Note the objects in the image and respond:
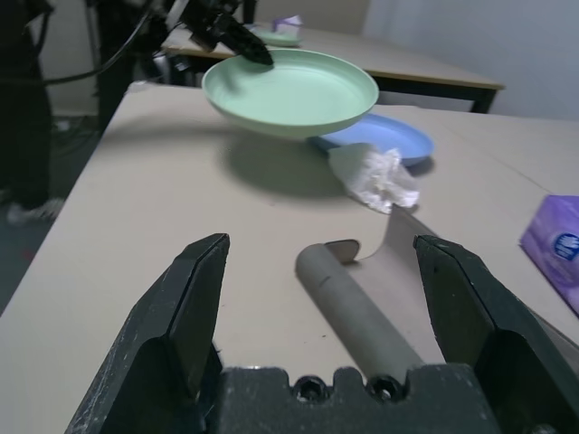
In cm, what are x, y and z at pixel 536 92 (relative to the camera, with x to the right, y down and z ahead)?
(110.5, -54.2, 154.2)

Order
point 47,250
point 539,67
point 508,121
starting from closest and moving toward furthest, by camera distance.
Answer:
point 47,250, point 508,121, point 539,67

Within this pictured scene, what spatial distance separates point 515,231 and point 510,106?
5.303 ft

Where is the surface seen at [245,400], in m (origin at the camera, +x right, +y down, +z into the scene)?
(-0.006, 0.031, 0.059)

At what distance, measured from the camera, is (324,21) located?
9.194ft

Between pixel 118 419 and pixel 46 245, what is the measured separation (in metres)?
0.247

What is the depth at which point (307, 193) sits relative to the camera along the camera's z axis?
0.382m

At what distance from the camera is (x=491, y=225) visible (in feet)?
1.245

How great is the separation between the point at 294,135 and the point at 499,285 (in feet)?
0.964

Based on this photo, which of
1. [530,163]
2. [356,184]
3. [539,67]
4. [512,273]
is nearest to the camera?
[512,273]

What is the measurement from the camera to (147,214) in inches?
12.28

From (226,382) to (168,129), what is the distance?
0.461 meters

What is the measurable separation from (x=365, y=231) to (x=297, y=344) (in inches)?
5.86

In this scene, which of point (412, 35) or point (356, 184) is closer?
point (356, 184)

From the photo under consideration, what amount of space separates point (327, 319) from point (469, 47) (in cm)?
214.0

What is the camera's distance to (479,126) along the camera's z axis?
735mm

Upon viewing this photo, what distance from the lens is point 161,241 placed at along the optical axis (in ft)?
0.934

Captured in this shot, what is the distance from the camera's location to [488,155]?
58.1 centimetres

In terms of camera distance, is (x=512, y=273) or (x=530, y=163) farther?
(x=530, y=163)

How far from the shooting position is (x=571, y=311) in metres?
0.275

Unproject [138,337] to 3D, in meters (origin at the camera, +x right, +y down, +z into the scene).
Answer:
(-0.031, 0.026, 0.076)

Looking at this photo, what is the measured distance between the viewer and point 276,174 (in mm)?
411

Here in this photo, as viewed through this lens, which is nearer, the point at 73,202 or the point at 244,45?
the point at 73,202
